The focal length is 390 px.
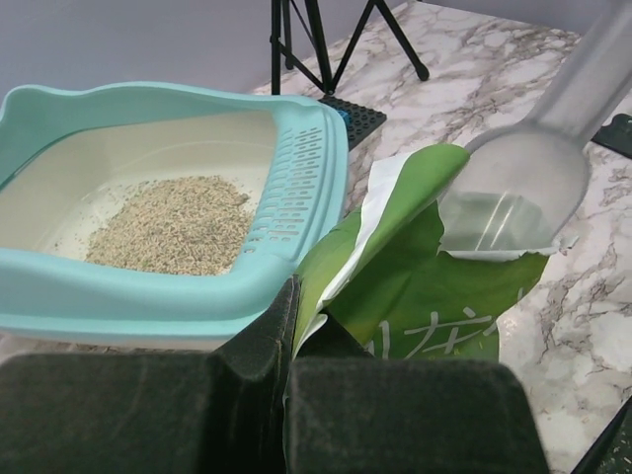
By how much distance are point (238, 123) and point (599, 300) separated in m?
0.452

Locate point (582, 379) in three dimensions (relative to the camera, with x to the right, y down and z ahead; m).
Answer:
(0.217, 0.114, 0.315)

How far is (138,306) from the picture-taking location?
31.6cm

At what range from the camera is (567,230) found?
40.6cm

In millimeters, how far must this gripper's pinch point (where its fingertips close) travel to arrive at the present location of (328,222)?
209

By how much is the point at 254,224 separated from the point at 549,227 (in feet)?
0.832

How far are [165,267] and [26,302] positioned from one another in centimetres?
15.7

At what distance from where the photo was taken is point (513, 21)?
70.5 cm

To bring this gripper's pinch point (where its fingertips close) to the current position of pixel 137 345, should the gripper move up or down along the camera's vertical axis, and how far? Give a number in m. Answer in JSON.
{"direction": "down", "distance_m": 0.081}

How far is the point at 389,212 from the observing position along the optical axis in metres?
0.109

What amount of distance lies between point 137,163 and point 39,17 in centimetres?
21.7

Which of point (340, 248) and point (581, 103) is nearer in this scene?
point (340, 248)

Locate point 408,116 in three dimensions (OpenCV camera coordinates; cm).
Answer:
(13.6, -19.1, 58.7)

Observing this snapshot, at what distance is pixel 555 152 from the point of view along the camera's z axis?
0.171m

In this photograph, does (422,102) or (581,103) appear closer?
(581,103)

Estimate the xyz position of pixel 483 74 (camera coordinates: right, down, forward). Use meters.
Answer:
(0.265, -0.269, 0.616)

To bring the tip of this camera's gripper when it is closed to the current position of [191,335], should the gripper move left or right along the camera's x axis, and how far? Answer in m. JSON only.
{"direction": "left", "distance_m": 0.096}

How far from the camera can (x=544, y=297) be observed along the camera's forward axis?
365 mm

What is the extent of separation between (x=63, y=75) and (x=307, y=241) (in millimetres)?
487

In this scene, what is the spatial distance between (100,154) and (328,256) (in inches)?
23.82

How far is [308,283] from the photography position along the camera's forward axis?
11.8 cm

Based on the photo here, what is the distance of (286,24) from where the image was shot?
2.148 ft

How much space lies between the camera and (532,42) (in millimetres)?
644

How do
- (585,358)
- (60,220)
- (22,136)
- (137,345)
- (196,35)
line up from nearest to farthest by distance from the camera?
(585,358) < (137,345) < (22,136) < (60,220) < (196,35)

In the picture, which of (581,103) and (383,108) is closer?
(581,103)

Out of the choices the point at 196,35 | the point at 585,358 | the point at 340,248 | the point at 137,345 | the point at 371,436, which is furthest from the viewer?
the point at 196,35

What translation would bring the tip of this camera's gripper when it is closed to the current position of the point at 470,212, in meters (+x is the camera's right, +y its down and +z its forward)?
(0.078, -0.032, 0.033)
